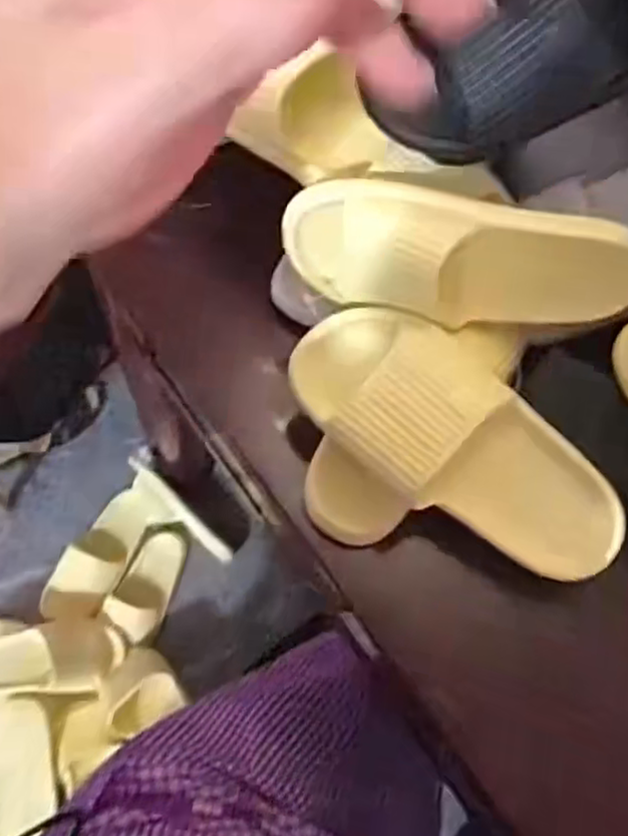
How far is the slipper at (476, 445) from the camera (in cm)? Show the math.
Edge pixels: (304, 501), (621, 504)
True size across the view ~ 21.7 cm
Size in the image = sqrt((621 - 304)**2 + (504 - 501)**2) = 317 px
Focal length ~ 700 px
Depth = focal length * true size / size in the image = 700 * 21.7 / 317 = 47.9 cm
